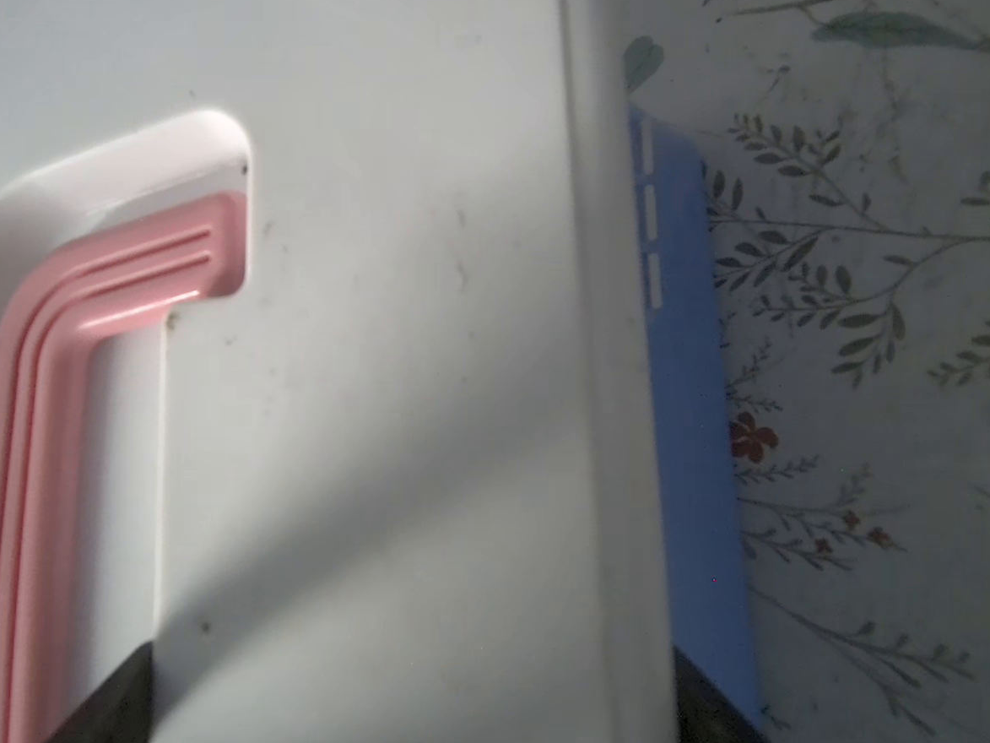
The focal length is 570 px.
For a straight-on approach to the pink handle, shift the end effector 52 millimeters to the left and 52 millimeters up.
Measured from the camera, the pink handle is 100 millimeters away.
